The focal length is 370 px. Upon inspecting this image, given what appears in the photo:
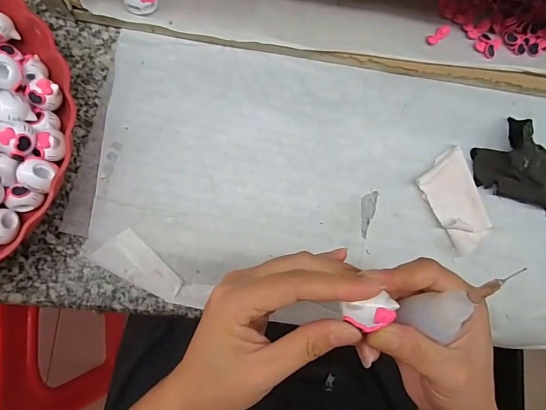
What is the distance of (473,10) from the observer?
332 millimetres

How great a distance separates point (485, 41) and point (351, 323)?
0.294 metres

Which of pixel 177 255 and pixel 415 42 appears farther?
pixel 415 42

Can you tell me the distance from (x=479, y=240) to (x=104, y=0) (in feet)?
1.207

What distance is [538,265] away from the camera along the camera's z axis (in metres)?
0.319

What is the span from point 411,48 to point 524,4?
0.114 m

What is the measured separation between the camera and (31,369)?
1.871 feet

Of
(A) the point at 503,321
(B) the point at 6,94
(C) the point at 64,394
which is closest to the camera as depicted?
(B) the point at 6,94

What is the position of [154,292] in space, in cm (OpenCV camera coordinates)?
(-8.9, 6.5, 28.3)

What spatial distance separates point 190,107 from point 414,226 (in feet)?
0.699

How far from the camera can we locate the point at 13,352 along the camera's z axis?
0.537 m

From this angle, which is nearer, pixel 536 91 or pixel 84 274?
pixel 84 274

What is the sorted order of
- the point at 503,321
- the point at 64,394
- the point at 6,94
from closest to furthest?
the point at 6,94 < the point at 503,321 < the point at 64,394

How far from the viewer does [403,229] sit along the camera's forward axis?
12.35 inches

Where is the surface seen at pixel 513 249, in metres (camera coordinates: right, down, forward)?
(0.210, 0.038, 0.319)

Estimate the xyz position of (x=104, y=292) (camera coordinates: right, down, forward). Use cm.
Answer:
(-12.7, 6.6, 28.5)

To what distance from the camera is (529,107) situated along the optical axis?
13.48 inches

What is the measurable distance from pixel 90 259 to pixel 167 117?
4.93 inches

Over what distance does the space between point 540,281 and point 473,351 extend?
17.3 centimetres

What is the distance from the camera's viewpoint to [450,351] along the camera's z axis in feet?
0.628

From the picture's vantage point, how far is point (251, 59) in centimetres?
32.4

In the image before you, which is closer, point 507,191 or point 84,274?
point 84,274

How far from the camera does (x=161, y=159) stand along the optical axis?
11.87 inches
